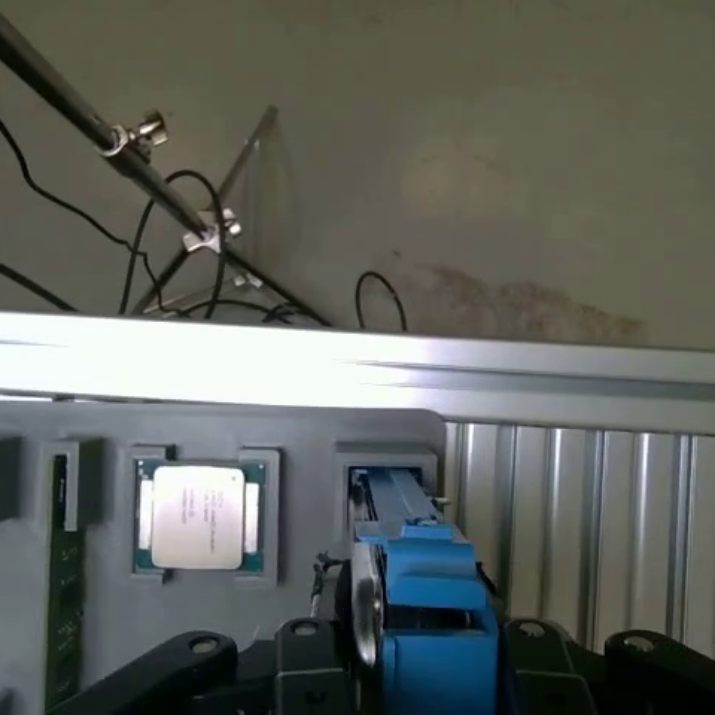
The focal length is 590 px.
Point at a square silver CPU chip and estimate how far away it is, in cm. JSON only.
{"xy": [197, 525], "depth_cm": 23.7}
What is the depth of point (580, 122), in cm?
113.5
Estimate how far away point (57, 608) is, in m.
0.234
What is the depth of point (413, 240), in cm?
111.2
